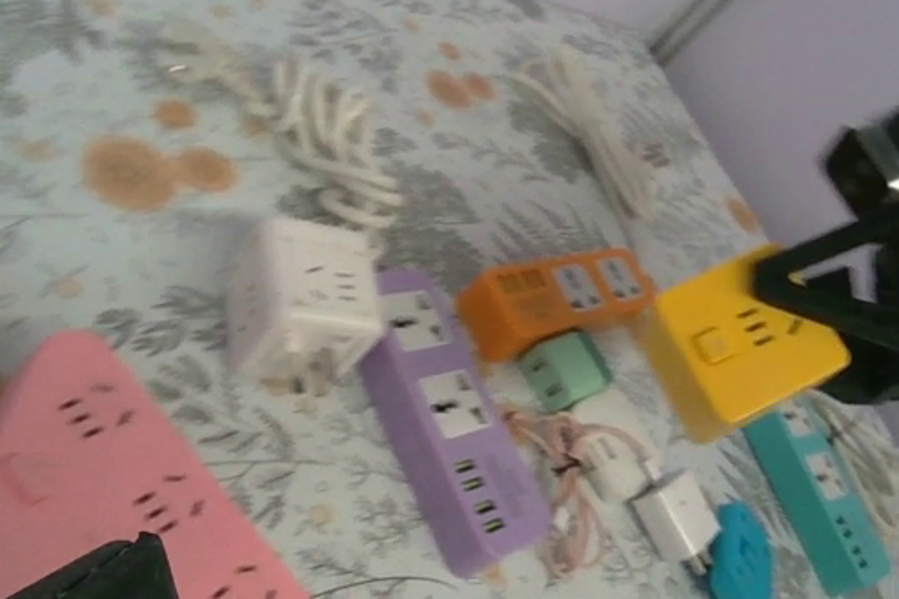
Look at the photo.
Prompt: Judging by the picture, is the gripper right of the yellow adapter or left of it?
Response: Left.

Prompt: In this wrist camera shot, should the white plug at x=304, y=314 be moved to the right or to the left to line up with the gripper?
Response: Right.

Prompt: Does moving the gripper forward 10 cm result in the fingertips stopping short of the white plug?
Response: Yes.

